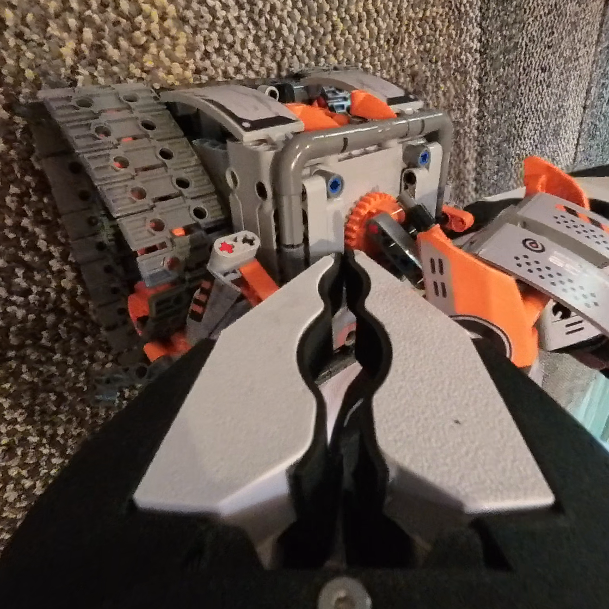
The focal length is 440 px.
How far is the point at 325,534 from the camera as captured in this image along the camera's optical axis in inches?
13.28

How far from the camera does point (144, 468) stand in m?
0.071

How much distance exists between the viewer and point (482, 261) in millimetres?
122

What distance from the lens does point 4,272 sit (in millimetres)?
200

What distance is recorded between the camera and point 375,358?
0.102 meters

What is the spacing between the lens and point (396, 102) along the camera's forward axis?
0.170m

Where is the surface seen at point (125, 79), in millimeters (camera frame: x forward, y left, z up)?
(200, 75, 98)

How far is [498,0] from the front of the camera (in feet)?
1.118

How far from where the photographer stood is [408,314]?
3.98 inches

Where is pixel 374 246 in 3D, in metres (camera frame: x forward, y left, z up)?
(0.153, -0.026, 0.020)

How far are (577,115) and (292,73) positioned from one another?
1.520 feet

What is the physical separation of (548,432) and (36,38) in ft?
0.702

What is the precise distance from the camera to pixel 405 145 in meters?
0.156

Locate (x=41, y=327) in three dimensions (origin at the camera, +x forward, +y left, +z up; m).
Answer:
(0.216, 0.118, -0.011)
